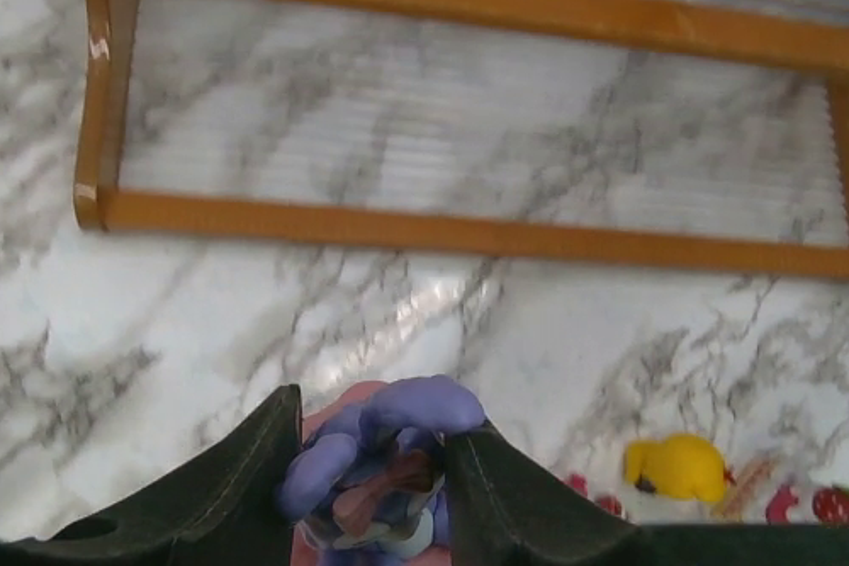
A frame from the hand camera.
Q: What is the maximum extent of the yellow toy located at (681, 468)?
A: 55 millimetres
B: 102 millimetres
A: A: 55 millimetres
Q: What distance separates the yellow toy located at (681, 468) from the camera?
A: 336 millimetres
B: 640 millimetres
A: A: 336 millimetres
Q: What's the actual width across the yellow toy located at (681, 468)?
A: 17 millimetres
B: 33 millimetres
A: B: 33 millimetres
